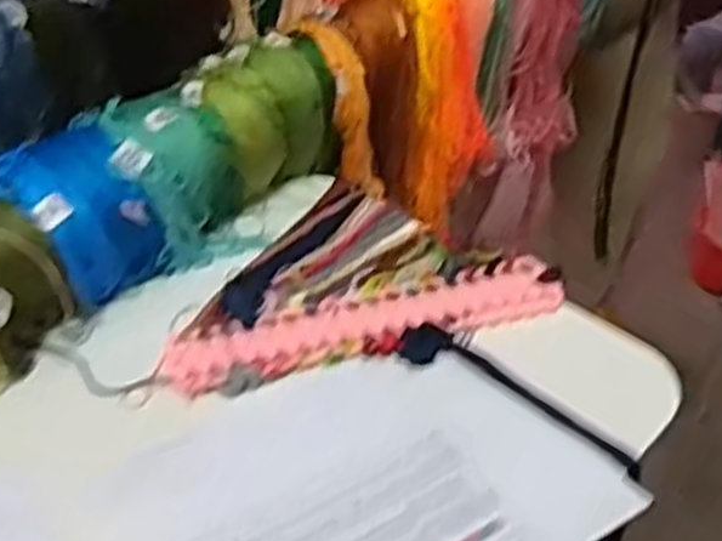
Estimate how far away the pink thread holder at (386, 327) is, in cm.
69.7
